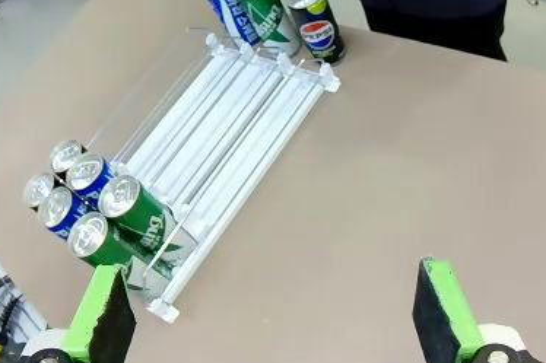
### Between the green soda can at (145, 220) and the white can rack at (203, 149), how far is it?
approx. 0.195 metres

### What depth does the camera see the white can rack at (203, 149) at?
approx. 0.721 metres

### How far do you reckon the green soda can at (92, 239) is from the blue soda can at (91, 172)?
approx. 0.091 metres

